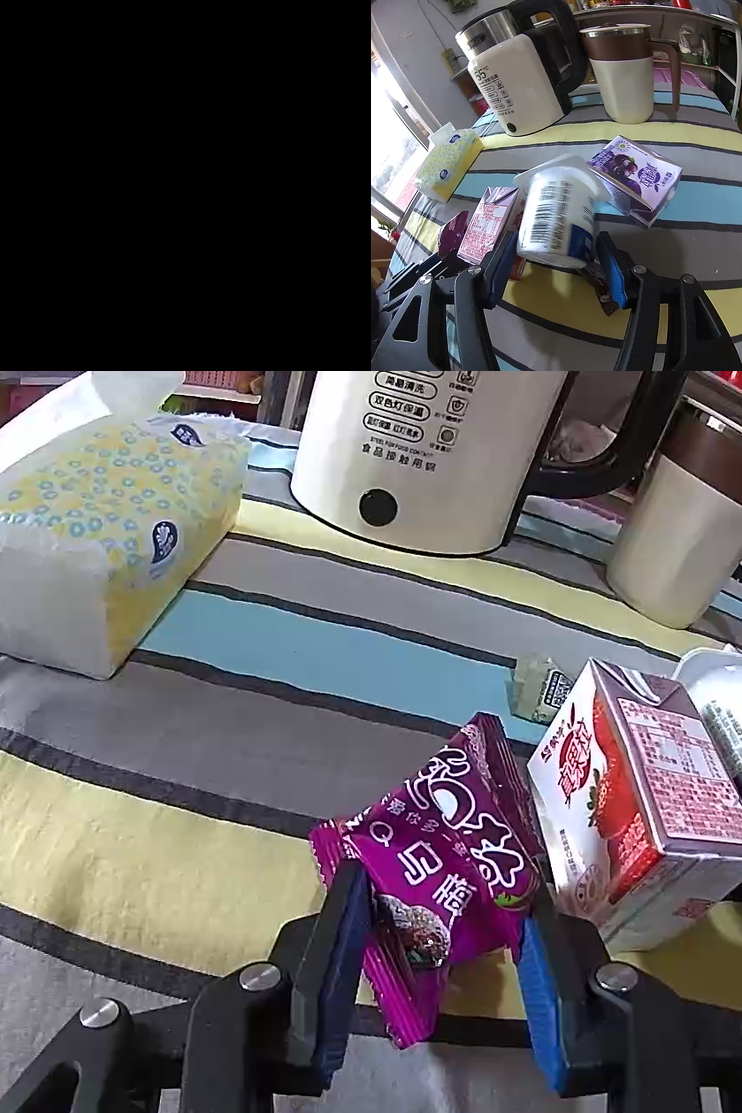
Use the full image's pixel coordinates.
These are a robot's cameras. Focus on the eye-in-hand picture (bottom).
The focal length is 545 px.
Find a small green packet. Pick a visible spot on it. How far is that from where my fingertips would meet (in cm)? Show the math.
Where the fingertips would meet: pixel (440, 872), depth ≈ 13.1 cm
Small green packet: pixel (541, 684), depth ≈ 20.6 cm
Ahead = object depth - fingertip depth = 20.6 - 13.1 = 7.5 cm
Right of the fingertips ≈ 3.9 cm
Down from the fingertips ≈ -5.3 cm
Distance = √(ahead² + right² + down²) = √(7.5² + 3.9² + (-5.3)²) = 10.0 cm
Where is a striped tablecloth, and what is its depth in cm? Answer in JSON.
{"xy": [6, 821], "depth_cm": 11.2}
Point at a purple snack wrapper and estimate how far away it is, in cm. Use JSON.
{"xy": [440, 848], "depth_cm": 10.6}
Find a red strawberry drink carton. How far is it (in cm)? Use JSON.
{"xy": [626, 821], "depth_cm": 12.5}
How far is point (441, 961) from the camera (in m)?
0.10
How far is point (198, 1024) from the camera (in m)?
0.06
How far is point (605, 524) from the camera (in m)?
0.43
